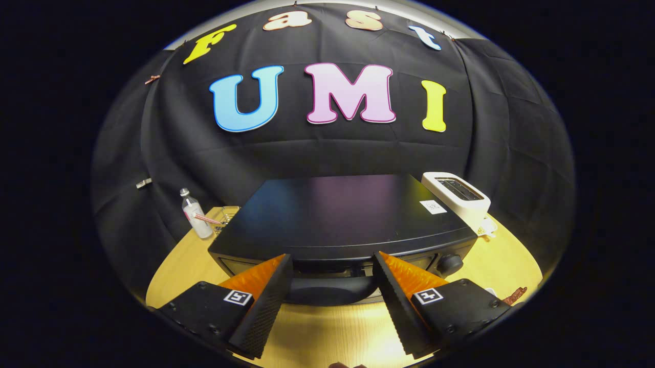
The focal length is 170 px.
### How far does pixel (324, 99) lie from the point of view of this shot? Tell me briefly.
From where the picture was taken, pixel (324, 99) is about 0.55m away.

### how far is pixel (250, 134) from pixel (322, 81) in real life
Tell me briefly.
The Euclidean distance from pixel (322, 81) to pixel (250, 134) measures 0.37m.

### Depth reading at pixel (250, 134)? Tell me briefly.
Pixel (250, 134) has a depth from the camera of 0.57m.

### Along the viewing direction, how far away is pixel (300, 269)? Tell me briefly.
The estimated depth of pixel (300, 269) from the camera is 0.14m.

### which is nearer, pixel (322, 81) or pixel (403, 129)
Tell me briefly.
Of pixel (322, 81) and pixel (403, 129), the lower depth value goes to pixel (322, 81).

### Which is nearer in depth, pixel (377, 170) or pixel (327, 127)? Tell me briefly.
Of pixel (377, 170) and pixel (327, 127), nearest the camera position is pixel (327, 127).

